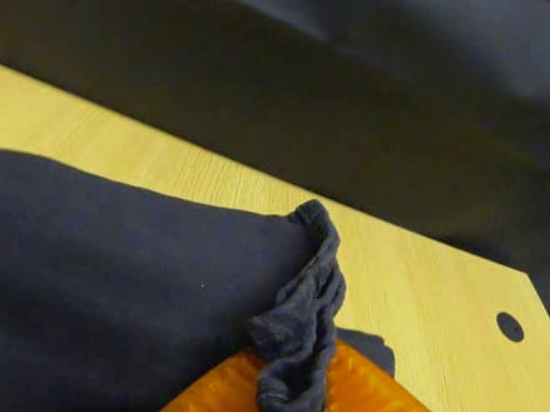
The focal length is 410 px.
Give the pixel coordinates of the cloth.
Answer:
[300,336]

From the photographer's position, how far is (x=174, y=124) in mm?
401

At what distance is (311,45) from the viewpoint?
320mm

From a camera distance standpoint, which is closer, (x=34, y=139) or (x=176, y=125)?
(x=34, y=139)

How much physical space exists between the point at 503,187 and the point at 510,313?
199 millimetres

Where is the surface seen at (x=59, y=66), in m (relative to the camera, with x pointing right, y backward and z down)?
(-0.229, -0.353, -0.159)

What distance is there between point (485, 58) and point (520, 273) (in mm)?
419

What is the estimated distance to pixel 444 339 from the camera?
14.49 inches

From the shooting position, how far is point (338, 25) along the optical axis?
304 mm

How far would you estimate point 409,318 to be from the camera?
372 millimetres

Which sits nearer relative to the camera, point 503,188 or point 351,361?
point 351,361

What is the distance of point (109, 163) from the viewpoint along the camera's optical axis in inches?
13.86

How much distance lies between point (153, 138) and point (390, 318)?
317 millimetres

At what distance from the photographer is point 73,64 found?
350mm

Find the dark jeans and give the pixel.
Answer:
[46, 298]

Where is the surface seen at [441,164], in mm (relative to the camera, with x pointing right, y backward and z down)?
(183, -412, -50)

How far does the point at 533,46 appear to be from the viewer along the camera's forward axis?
0.292 m

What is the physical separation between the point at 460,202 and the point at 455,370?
22.9 cm

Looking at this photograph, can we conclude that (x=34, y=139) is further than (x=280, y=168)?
No
